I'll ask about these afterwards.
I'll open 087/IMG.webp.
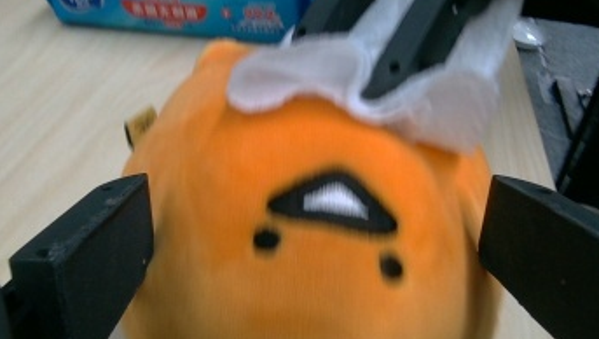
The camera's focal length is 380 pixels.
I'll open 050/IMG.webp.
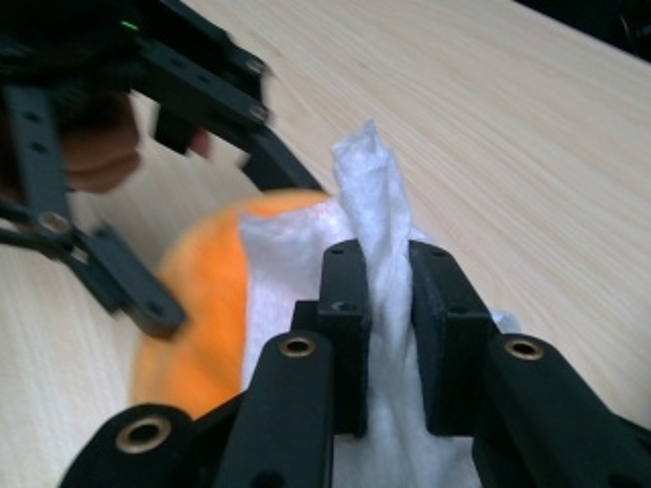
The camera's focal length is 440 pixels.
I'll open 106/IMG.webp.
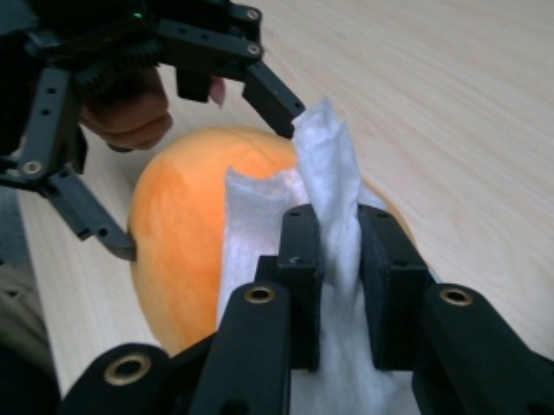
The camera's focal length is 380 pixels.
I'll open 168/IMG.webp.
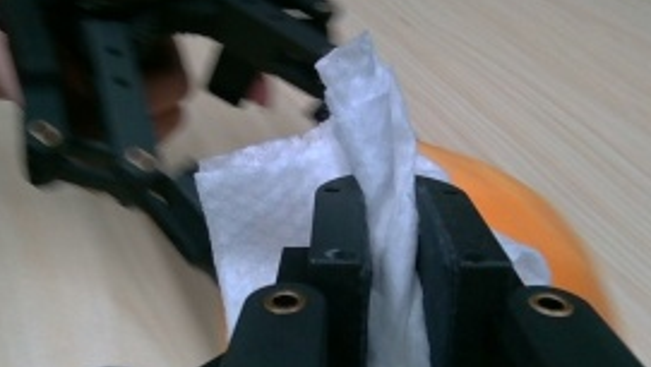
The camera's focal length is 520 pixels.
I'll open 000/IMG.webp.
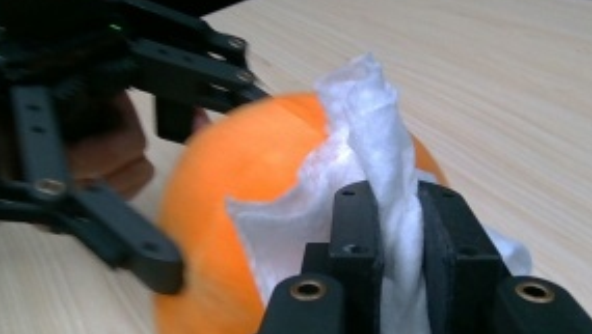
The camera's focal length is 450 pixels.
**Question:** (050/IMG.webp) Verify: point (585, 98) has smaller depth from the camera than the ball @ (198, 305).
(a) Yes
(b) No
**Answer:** b

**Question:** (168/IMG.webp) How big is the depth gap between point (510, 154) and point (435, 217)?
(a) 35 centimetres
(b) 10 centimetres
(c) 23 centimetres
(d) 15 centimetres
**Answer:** c

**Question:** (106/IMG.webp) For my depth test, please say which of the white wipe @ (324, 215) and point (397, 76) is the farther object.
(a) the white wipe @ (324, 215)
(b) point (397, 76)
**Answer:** b

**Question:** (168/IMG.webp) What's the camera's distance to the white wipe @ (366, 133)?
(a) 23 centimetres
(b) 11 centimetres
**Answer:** b

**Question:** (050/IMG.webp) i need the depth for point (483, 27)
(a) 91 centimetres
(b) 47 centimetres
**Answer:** b

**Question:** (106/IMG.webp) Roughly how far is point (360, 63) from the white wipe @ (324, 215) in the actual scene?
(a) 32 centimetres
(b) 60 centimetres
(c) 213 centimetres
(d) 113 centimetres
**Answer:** a

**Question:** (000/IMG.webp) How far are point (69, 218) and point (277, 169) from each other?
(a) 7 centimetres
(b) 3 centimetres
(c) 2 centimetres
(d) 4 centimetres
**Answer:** a

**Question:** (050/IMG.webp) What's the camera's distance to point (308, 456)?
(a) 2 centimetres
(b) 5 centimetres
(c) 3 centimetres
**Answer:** b

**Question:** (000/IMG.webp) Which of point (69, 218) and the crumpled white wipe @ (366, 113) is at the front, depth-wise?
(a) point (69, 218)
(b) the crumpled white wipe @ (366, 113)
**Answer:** b

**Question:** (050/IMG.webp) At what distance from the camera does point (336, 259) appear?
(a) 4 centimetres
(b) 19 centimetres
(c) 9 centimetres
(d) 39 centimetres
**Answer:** c

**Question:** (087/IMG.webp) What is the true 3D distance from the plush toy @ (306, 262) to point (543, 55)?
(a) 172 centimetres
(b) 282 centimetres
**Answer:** a

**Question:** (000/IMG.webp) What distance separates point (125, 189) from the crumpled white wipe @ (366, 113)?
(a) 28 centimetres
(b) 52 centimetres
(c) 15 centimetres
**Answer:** c

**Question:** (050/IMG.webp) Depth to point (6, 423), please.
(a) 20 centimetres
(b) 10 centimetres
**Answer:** a

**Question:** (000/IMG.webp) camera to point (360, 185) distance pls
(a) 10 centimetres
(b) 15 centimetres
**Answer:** a

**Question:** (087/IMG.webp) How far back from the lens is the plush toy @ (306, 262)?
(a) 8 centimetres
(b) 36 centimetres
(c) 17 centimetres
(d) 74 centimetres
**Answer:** a

